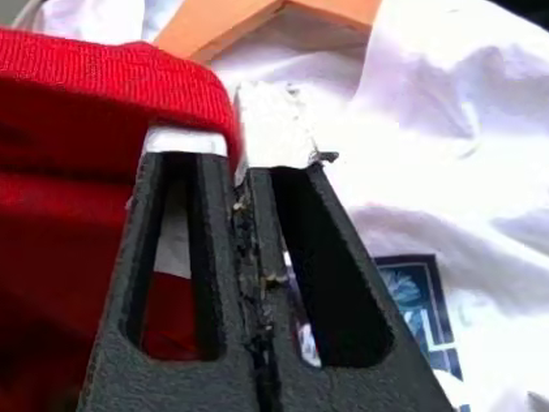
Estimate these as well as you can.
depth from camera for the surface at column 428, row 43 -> 36.8 cm
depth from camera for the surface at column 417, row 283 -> 35.4 cm
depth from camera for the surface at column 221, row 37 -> 40.2 cm
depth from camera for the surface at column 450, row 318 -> 35.0 cm
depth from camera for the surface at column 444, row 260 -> 34.8 cm
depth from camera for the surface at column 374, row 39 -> 37.7 cm
